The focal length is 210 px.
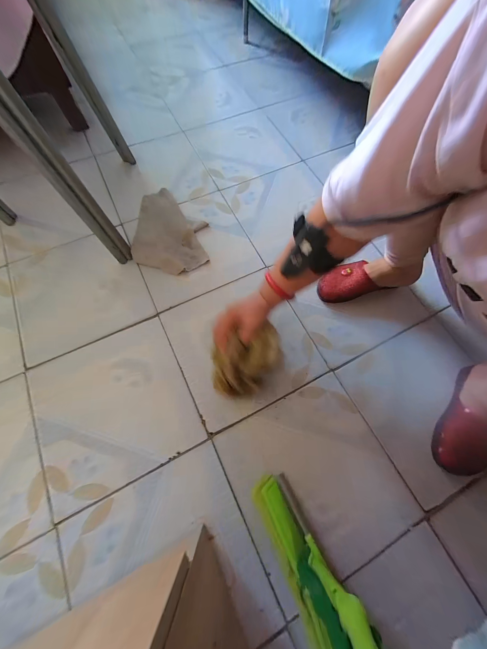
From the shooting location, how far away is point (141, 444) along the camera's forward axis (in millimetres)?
420

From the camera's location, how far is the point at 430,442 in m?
0.419

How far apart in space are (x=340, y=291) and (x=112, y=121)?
2.321 ft

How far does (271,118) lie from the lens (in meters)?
0.728

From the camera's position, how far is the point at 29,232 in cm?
56.0

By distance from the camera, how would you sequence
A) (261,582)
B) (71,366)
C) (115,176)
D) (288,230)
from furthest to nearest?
(115,176) > (288,230) > (71,366) > (261,582)

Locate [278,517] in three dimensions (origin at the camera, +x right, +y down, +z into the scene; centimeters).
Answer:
(5.7, 31.4, 34.8)

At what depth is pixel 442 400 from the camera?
447 millimetres

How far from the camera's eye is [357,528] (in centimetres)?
38.0

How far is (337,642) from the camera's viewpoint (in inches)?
8.91

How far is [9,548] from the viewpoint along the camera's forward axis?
362mm

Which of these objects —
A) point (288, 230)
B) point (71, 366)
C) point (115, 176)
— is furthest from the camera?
point (115, 176)

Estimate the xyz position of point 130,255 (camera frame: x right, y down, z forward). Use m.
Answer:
(-0.284, -0.174, 0.537)

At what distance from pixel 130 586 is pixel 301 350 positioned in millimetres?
450

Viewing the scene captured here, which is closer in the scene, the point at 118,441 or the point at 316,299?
the point at 118,441

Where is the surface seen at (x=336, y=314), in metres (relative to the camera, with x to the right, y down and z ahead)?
(0.225, -0.025, 0.516)

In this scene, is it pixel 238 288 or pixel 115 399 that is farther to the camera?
pixel 238 288

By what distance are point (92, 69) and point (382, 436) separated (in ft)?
4.534

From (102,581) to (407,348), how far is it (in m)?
0.720

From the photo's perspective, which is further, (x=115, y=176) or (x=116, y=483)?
(x=115, y=176)

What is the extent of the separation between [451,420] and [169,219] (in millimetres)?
773

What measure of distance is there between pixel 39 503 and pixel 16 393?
213mm

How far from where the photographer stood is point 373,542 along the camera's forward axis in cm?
37.4
